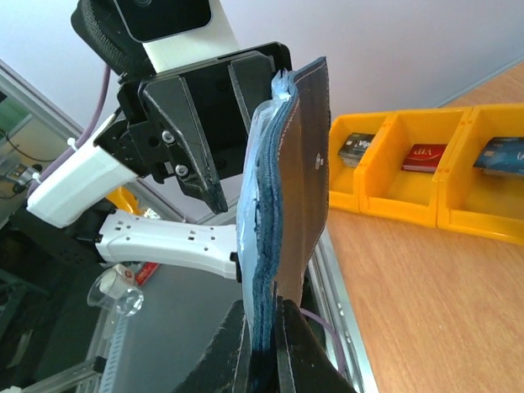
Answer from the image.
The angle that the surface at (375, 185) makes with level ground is 87°.
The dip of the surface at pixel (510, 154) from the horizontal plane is 2°.
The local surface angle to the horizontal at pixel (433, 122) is 83°.
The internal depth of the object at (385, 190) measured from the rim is 74mm.
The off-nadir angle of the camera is 55°.
